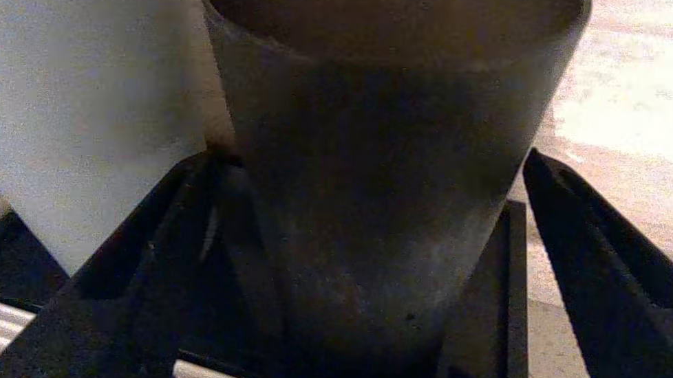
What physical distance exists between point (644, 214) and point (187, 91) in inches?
8.33

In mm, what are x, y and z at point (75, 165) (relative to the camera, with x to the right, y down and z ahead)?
(-68, -6, 116)

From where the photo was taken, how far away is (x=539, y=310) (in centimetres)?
24.0

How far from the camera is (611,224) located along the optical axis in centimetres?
9.0

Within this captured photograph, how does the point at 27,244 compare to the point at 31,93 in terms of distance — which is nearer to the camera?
the point at 31,93

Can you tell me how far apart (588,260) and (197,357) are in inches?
4.75

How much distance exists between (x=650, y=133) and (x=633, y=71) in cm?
3.1

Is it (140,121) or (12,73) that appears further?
(140,121)

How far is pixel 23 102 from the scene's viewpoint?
100 millimetres

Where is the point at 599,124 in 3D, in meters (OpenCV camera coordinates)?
(0.113, -0.028, 0.192)

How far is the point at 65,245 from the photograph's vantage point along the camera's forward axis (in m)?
0.139

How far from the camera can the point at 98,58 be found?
103mm

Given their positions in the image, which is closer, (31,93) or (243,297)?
(31,93)

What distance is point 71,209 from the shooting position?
0.415 ft

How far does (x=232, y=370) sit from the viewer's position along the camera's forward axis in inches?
5.68

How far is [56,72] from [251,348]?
0.331 ft

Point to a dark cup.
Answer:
[389, 142]

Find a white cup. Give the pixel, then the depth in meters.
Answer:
[67,106], 0.105 meters

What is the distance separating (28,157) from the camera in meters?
0.111
